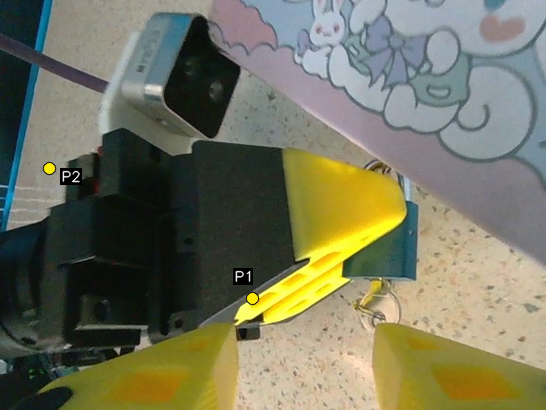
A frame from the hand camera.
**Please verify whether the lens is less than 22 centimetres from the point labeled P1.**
yes

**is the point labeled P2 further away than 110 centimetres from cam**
no

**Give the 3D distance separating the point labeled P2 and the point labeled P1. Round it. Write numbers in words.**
forty-seven centimetres

